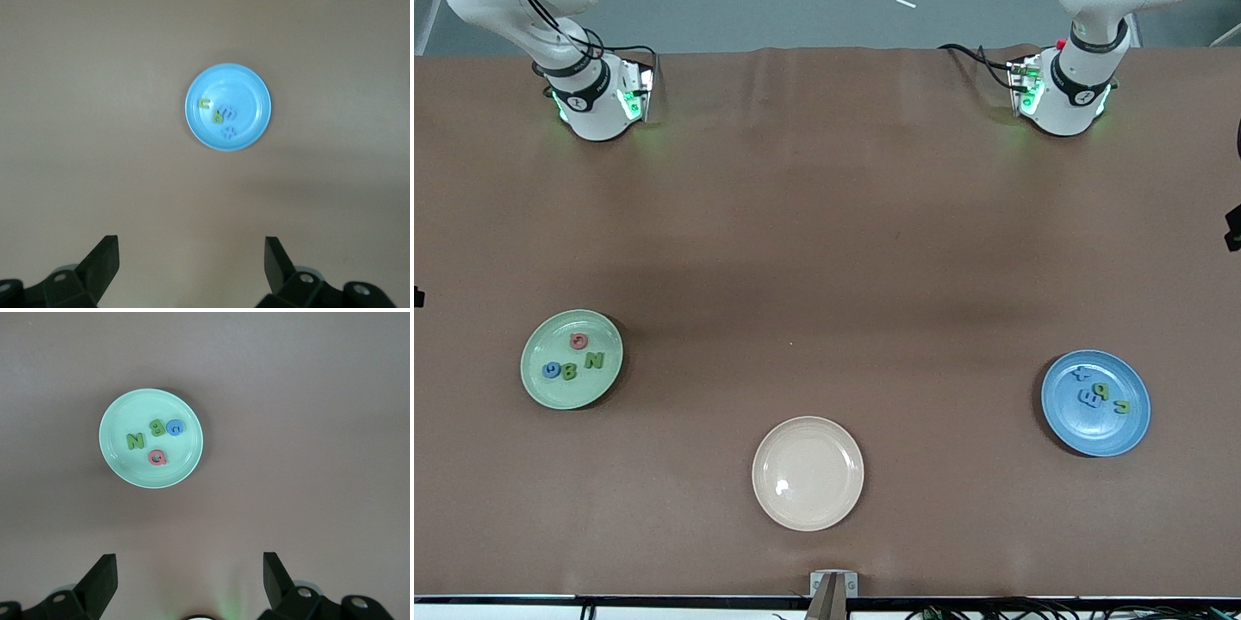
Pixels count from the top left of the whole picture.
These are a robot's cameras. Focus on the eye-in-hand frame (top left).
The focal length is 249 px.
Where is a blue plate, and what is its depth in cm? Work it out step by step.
Position in the image: (250, 94)
Endpoints: (228, 63), (228, 151)
Size in the image = 151 − 63 = 88 px
Real size ≈ 20.2 cm
Distance = focal length × real size ÷ size in the image = 249 × 20.2 ÷ 88 = 57.2 cm
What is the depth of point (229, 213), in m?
0.64
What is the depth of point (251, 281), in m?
0.67
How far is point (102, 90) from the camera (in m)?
0.61
